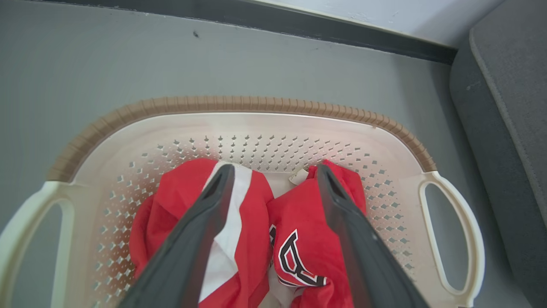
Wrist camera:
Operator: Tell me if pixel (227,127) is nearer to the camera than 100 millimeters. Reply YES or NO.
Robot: NO
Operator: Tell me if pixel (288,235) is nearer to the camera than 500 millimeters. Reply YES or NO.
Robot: YES
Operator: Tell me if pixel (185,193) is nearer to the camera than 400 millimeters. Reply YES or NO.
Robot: YES
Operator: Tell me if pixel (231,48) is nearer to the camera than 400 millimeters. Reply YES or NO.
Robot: YES
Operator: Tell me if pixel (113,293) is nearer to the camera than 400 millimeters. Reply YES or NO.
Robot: YES
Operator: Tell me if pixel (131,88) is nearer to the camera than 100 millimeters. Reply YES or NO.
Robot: NO
